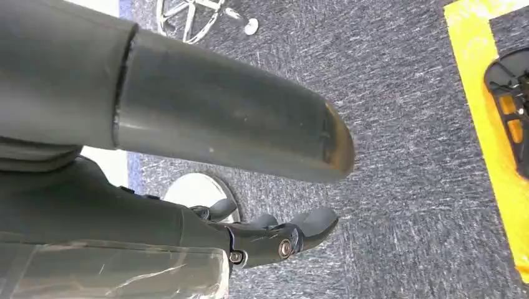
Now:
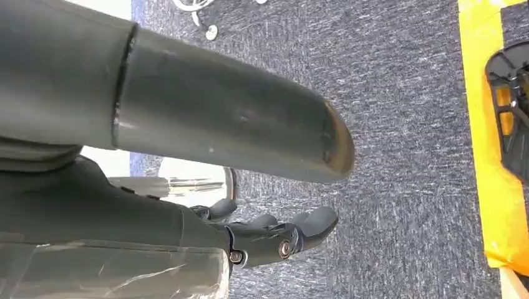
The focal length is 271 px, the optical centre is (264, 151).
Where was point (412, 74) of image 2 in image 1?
[410, 90]
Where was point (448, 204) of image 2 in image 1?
[468, 218]
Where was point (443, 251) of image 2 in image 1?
[471, 269]
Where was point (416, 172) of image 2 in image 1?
[429, 188]
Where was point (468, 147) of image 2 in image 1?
[480, 158]
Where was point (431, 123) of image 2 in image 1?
[438, 136]
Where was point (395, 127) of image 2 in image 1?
[401, 144]
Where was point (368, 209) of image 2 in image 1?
[385, 231]
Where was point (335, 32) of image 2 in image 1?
[328, 55]
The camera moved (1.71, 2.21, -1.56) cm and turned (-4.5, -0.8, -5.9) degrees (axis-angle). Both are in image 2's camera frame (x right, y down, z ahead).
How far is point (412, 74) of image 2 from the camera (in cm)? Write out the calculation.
In image 1: (410, 90)
Lens distortion: small
Corrected for the turn = (410, 90) rotated by (4.5, 0.8, 5.9) degrees = (425, 83)
Disparity in x = 425 − 412 = 13 px
Pixels from centre = 425 − 264 = 161 px
Depth = (focal length × move right − pixels from centre × move ahead) ÷ disparity = (271 × 1.71 − 161 × (-1.56)) ÷ 13 = (463.41 − (-251.16)) ÷ 13 = 714.57 ÷ 13 = 55.0 cm
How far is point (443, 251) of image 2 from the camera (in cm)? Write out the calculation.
In image 1: (471, 269)
Lens distortion: small
Corrected for the turn = (471, 269) rotated by (4.5, 0.8, 5.9) degrees = (458, 266)
Disparity in x = 458 − 443 = 15 px
Pixels from centre = 458 − 264 = 194 px
Depth = (focal length × move right − pixels from centre × move ahead) ÷ disparity = (271 × 1.71 − 194 × (-1.56)) ÷ 15 = (463.41 − (-302.64)) ÷ 15 = 766.05 ÷ 15 = 51.1 cm
